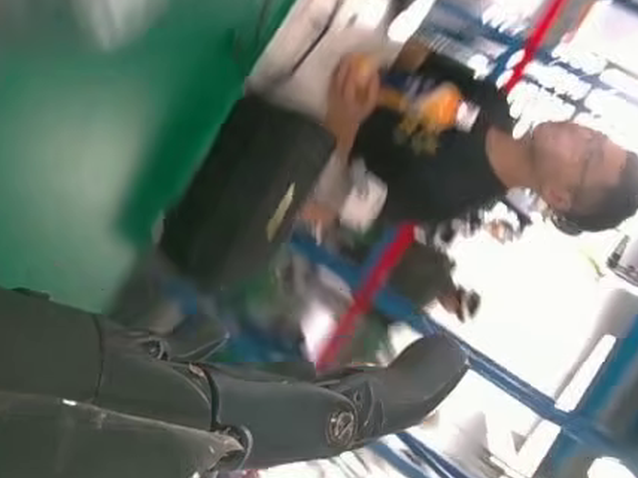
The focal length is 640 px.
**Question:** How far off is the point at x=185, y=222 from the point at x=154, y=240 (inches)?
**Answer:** ~1.7 in

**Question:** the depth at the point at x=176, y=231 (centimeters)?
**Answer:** ~76.8 cm

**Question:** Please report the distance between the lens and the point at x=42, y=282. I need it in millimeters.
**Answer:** ~597 mm

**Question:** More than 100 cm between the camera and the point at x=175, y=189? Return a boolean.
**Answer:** false

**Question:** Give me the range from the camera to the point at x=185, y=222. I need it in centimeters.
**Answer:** ~76.8 cm

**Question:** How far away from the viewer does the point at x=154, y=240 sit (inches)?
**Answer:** ~29.4 in

